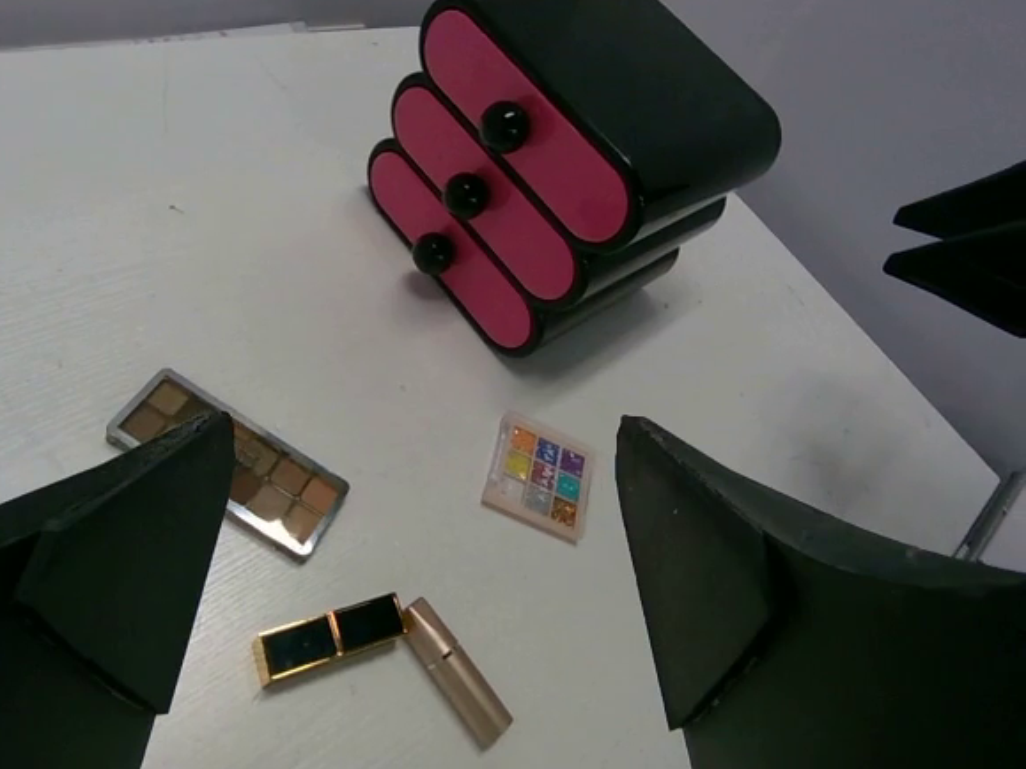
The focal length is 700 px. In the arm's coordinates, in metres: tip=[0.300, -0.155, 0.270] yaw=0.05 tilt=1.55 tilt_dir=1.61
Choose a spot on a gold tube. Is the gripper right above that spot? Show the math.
Gold tube: at (452, 672)
Spot straight below the gripper: (239, 683)
Offset right in the picture ≈ 0.106 m
Offset up in the picture ≈ 0.013 m
Picture right, in the arm's axes = (cos(yaw), sin(yaw)) = (cos(0.05), sin(0.05)) = (0.999, 0.050)
Picture up, in the arm's axes = (-sin(yaw), cos(yaw)) = (-0.050, 0.999)
Move = offset right × picture right + offset up × picture up = 0.106 × (0.999, 0.050) + 0.013 × (-0.050, 0.999) = (0.105, 0.018) m
New position = tip + move = (0.300, -0.155) + (0.105, 0.018) = (0.405, -0.137) m
Distance to move = √(0.105² + 0.018²) = 0.107 m
Lined up (within 0.02 m)? 0.107 ≥ 0.02, so no
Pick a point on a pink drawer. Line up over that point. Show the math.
Pink drawer: at (575, 181)
Spot straight below the gripper: (239, 683)
Offset right in the picture ≈ 0.123 m
Offset up in the picture ≈ 0.250 m
Picture right, in the arm's axes = (cos(yaw), sin(yaw)) = (cos(0.05), sin(0.05)) = (0.999, 0.050)
Picture up, in the arm's axes = (-sin(yaw), cos(yaw)) = (-0.050, 0.999)
Move = offset right × picture right + offset up × picture up = 0.123 × (0.999, 0.050) + 0.250 × (-0.050, 0.999) = (0.110, 0.256) m
New position = tip + move = (0.300, -0.155) + (0.110, 0.256) = (0.410, 0.101) m
Distance to move = √(0.110² + 0.256²) = 0.279 m
Lined up already (within 0.02 m)? 0.279 ≥ 0.02, so no
